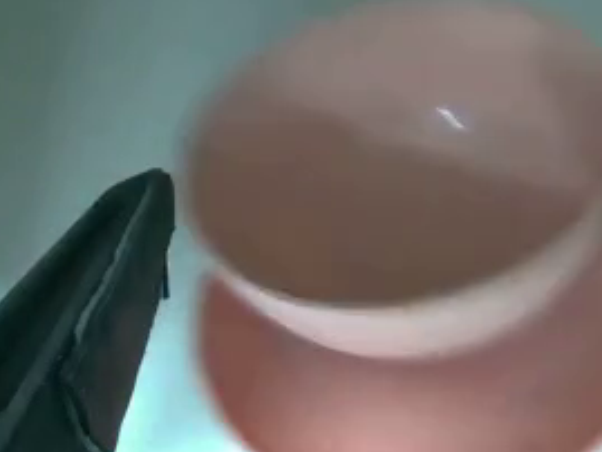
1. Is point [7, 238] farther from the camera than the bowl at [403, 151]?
Yes.
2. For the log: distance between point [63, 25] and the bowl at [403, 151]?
About 281 millimetres.
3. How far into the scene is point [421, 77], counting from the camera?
About 285 millimetres.
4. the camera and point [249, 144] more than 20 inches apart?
No.
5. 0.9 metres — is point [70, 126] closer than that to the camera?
Yes.
